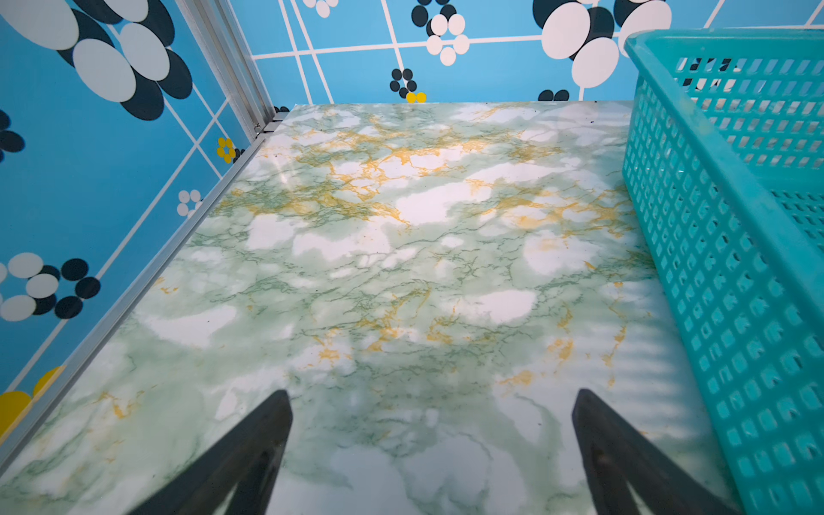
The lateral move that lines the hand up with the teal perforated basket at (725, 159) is 5 inches to the right.
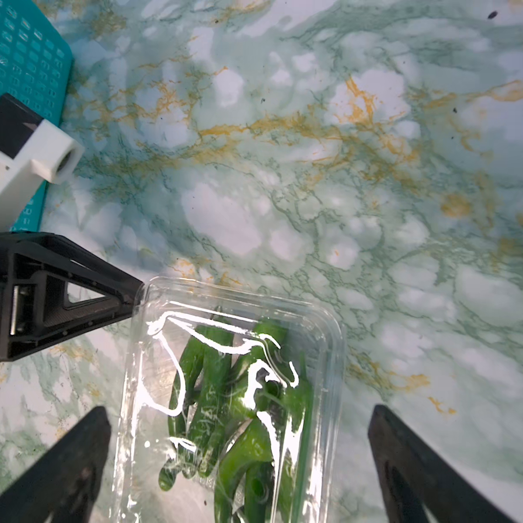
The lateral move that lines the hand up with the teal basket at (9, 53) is 8 inches to the left.
